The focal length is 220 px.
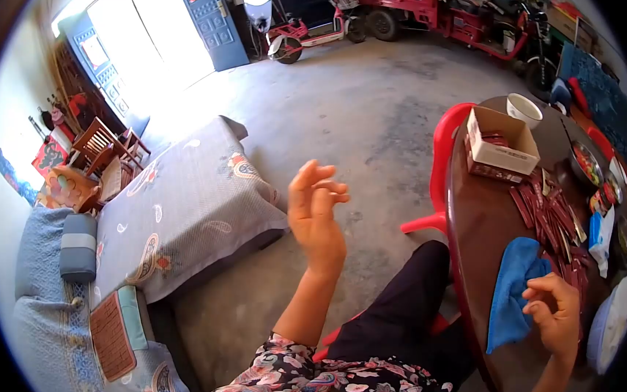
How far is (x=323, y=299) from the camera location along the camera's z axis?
289 mm

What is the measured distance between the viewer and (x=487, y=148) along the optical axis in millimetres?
359

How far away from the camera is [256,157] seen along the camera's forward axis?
1.456 m

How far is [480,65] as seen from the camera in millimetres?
1640

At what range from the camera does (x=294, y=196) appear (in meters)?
0.259

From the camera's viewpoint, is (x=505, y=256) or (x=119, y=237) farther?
(x=119, y=237)

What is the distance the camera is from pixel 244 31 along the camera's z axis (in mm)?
2149

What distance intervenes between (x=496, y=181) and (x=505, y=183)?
0.026 m

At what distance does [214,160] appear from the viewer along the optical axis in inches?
38.81

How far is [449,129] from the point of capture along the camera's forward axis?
0.562m

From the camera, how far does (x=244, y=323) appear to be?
926 millimetres

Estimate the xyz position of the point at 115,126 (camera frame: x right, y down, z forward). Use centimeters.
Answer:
(-224.0, -79.2, 168.1)

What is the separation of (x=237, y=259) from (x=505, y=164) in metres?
1.248

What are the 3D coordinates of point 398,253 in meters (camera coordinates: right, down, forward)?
(0.375, 0.256, 0.920)

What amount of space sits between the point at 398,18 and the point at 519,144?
7.943 feet

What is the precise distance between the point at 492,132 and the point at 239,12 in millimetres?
2777

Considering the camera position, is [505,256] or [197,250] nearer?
[505,256]

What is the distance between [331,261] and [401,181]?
1.010m

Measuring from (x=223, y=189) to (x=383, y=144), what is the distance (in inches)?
38.22

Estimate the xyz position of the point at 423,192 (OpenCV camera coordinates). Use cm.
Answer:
(58.0, -2.2, 108.5)
